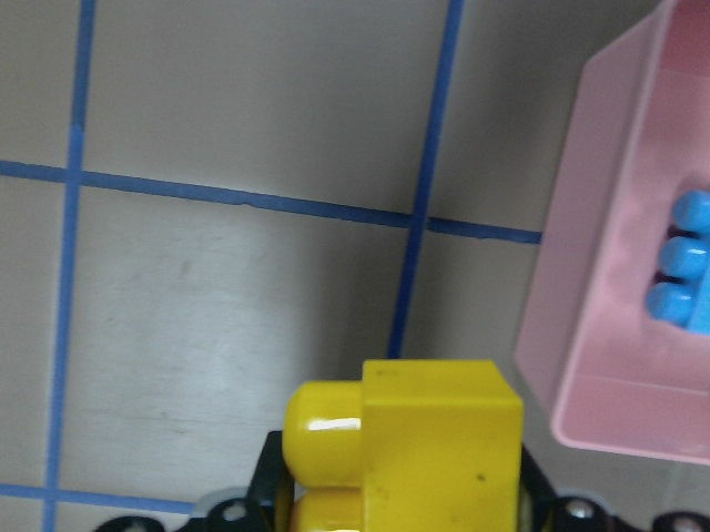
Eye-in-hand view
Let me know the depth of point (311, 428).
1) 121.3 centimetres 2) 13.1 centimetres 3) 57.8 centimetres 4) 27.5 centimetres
2
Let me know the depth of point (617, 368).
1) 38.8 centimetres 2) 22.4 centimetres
1
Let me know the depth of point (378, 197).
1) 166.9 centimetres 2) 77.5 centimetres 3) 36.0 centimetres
3
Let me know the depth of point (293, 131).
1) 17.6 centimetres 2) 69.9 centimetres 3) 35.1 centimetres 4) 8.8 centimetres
3
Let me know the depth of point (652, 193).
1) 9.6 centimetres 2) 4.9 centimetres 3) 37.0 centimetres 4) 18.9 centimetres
3
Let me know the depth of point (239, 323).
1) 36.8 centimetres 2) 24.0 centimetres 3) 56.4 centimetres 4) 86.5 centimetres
1
